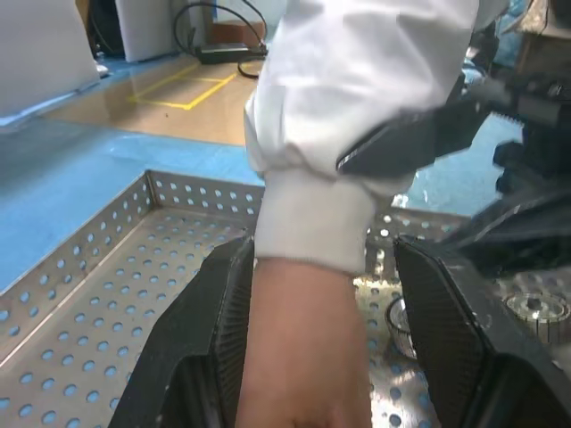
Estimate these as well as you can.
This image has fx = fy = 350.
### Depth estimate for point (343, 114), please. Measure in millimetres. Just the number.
164

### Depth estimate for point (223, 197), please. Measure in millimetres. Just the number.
312

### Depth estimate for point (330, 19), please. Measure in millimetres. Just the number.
169

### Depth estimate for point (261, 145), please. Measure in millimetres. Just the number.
182

